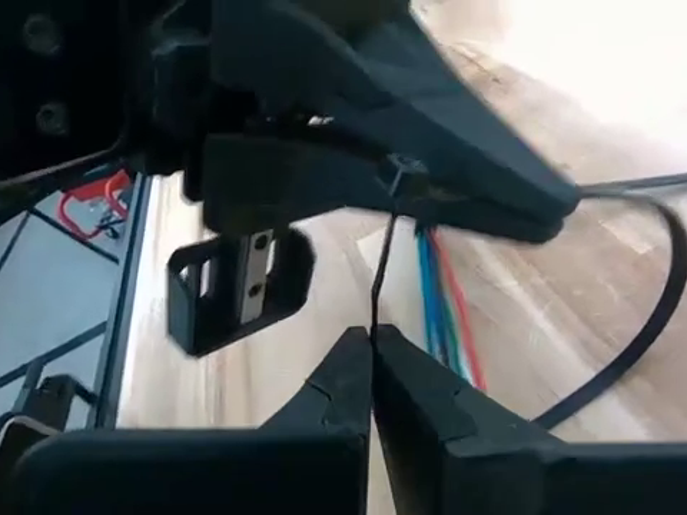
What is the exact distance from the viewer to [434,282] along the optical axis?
0.644 ft

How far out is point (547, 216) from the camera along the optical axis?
0.275ft

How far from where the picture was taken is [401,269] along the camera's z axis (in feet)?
0.687

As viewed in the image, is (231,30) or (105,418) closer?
(231,30)

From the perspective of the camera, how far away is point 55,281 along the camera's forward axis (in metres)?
2.030

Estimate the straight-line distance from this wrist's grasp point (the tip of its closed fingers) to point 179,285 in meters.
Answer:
0.067

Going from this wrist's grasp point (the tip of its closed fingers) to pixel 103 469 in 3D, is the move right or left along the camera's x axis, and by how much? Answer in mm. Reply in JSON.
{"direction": "left", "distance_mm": 25}

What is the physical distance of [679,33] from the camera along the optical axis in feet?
0.793

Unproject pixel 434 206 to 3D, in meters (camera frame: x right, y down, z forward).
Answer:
(0.018, -0.010, 0.093)

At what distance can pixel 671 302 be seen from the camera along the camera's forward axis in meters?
0.150

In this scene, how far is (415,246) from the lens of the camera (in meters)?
0.216

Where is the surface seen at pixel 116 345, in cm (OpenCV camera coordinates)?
(-13.1, 5.1, 26.2)

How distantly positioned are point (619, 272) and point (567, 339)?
3.2 cm

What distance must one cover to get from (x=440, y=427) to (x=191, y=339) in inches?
4.24

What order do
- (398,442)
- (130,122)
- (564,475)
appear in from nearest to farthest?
1. (564,475)
2. (398,442)
3. (130,122)

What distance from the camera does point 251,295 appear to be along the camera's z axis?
6.44 inches

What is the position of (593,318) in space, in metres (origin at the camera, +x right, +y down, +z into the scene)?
(0.083, 0.020, 0.158)

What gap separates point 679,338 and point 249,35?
0.147 m

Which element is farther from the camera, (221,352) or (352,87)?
(221,352)

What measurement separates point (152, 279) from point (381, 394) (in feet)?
0.800

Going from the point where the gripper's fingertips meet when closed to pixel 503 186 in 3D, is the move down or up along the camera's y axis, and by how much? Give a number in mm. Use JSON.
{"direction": "up", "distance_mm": 32}

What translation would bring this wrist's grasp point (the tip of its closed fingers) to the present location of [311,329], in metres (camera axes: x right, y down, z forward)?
(-0.021, 0.013, 0.098)

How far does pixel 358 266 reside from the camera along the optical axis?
0.730 feet

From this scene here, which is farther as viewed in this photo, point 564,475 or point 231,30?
point 231,30

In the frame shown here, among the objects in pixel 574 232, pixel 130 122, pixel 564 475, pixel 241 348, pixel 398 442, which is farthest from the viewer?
pixel 241 348

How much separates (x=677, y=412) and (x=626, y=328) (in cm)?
2.9

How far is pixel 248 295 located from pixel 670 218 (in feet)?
0.505
